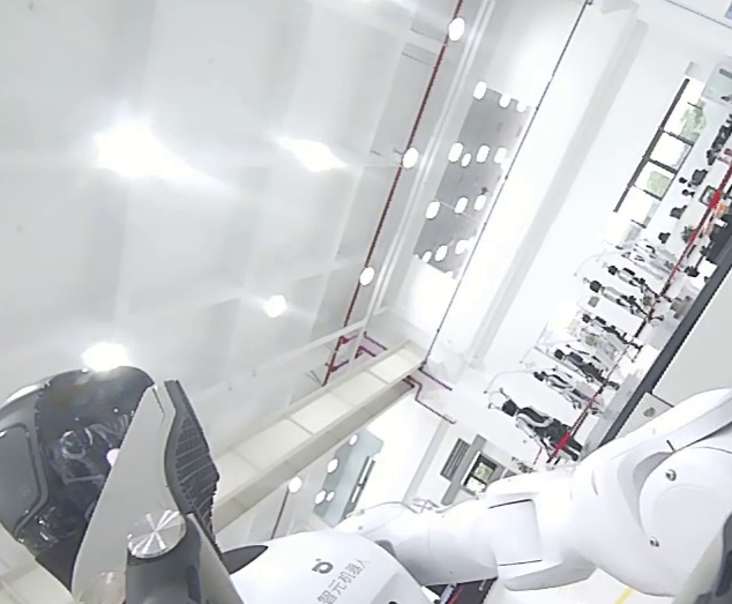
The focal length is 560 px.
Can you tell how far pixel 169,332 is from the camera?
About 4208 millimeters from the camera.
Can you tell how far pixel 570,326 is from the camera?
About 5521 millimeters from the camera.
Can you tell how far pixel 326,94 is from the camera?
About 4186 millimeters from the camera.
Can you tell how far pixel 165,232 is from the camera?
About 3820 millimeters from the camera.
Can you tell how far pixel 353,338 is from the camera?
About 5976 millimeters from the camera.
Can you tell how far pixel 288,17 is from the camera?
About 3690 millimeters from the camera.
